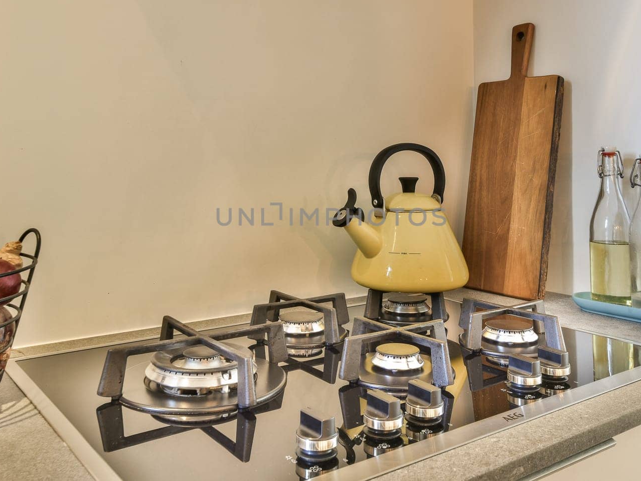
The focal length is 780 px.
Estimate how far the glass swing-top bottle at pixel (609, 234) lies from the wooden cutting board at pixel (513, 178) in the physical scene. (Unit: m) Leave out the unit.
0.19
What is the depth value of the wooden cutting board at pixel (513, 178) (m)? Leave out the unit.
1.36
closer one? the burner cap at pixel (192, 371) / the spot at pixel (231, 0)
burner cap at pixel (192, 371)
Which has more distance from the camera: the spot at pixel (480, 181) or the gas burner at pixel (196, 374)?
spot at pixel (480, 181)
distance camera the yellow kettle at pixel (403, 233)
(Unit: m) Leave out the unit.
1.23
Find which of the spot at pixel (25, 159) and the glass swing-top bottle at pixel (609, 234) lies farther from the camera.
glass swing-top bottle at pixel (609, 234)
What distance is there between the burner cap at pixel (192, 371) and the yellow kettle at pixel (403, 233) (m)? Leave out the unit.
0.46
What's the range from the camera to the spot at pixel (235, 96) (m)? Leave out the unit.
1.25
